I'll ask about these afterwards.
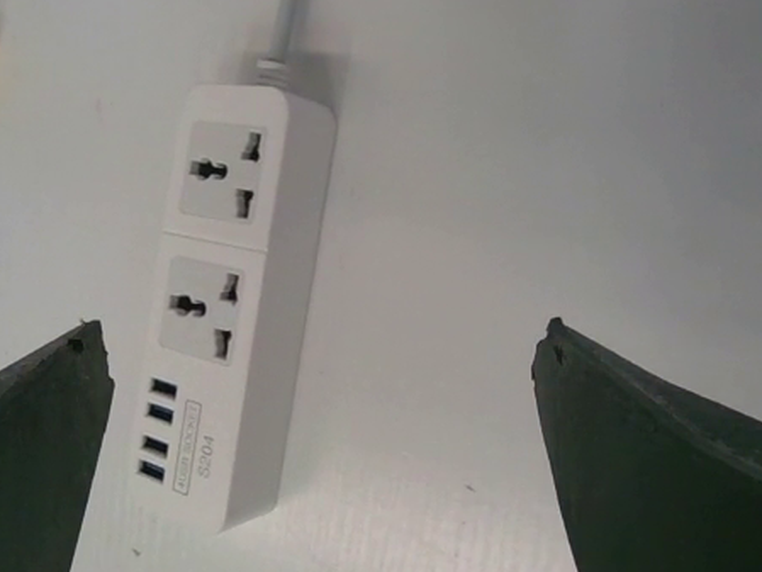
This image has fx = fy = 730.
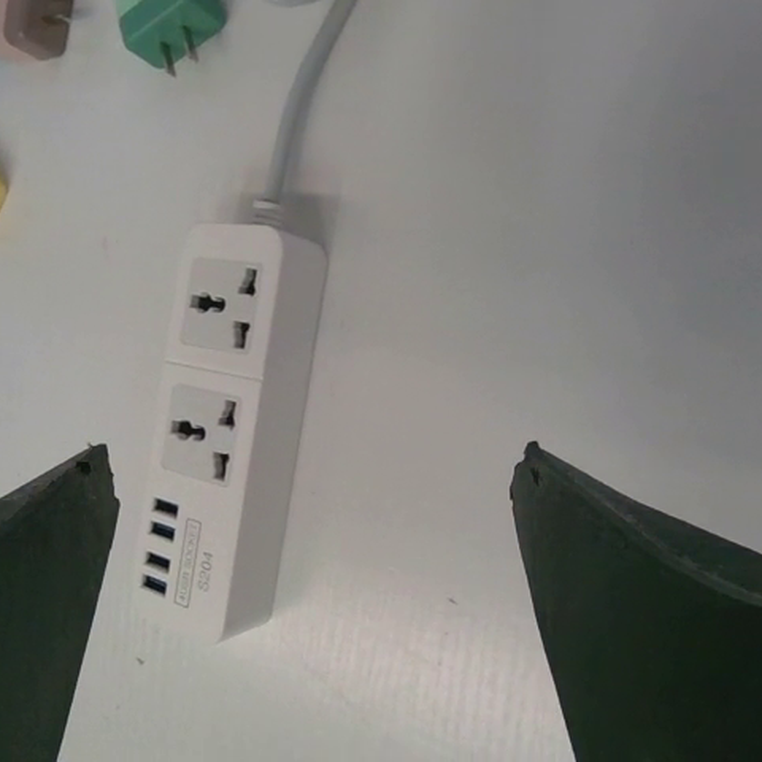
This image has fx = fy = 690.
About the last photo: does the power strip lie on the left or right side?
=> left
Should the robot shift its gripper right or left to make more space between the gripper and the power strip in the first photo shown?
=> right
